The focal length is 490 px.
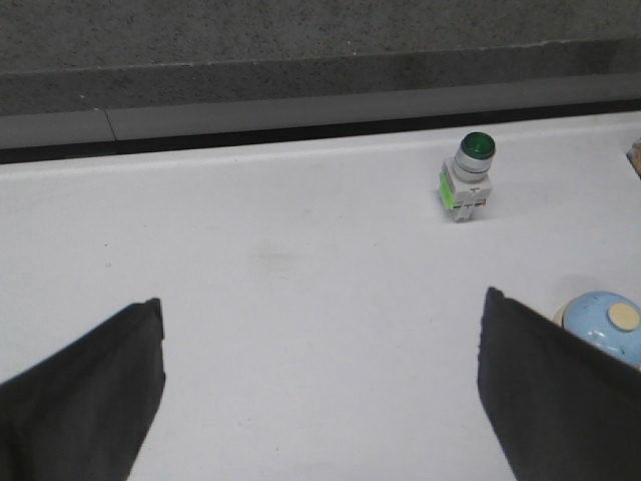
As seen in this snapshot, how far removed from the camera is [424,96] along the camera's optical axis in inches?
18.16

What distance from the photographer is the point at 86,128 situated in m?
0.428

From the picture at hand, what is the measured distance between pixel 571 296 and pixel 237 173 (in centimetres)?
29.3

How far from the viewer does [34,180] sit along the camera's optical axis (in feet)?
1.390

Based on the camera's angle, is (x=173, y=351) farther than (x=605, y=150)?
No

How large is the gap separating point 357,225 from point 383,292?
6.4cm

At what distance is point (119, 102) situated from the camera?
0.395 metres

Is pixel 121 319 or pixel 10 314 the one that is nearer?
pixel 121 319

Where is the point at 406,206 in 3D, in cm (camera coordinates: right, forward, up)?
(7.4, 42.9, 1.0)

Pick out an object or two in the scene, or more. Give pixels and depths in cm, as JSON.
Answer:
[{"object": "bell", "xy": [603, 323], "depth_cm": 33.6}]

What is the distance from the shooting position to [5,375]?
1.077ft

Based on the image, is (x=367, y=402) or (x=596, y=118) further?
(x=596, y=118)

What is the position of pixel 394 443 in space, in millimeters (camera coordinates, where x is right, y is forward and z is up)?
(47, 316, -144)

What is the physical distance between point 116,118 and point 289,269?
0.652 feet

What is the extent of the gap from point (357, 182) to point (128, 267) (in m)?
0.204

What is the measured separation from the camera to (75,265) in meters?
0.379

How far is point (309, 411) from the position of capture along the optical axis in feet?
1.067

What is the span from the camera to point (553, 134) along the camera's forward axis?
0.486m
